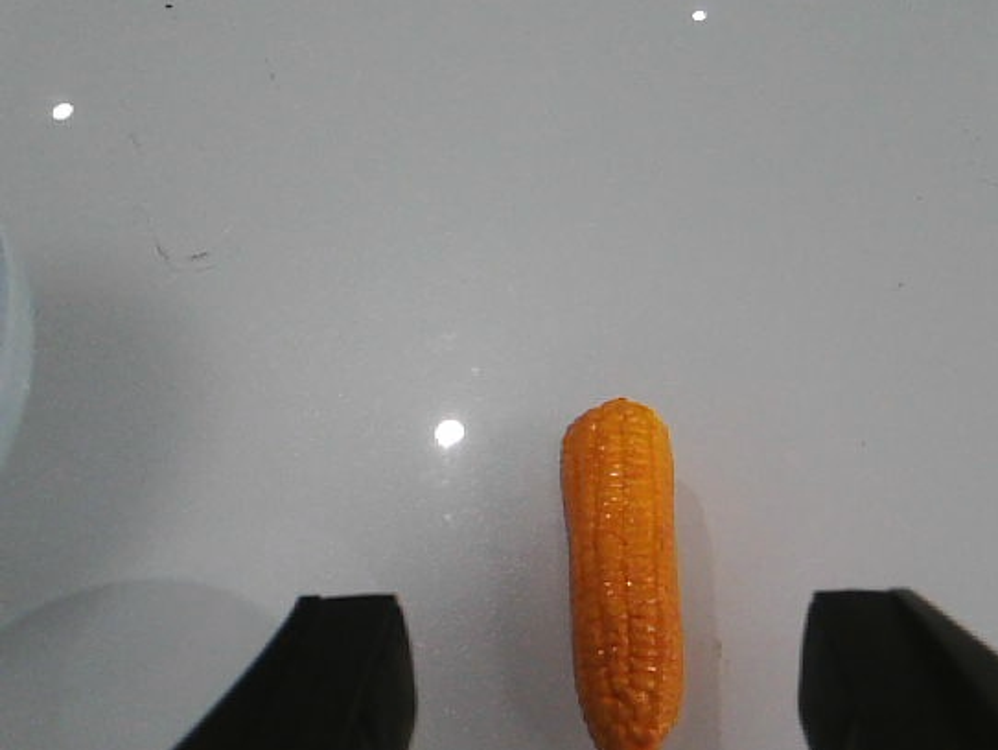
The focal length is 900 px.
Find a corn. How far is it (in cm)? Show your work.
Pixel: (615, 456)
Edge pixels: (571, 589), (676, 584)
Span in the image = sqrt((676 - 571)^2 + (589 - 584)^2) = 105 px
True span ≈ 3.7 cm
Distance = focal length * true span / span in the image = 900 * 3.7 / 105 = 31.7 cm
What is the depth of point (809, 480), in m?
0.372
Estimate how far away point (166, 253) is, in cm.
47.8
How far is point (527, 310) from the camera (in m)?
0.432
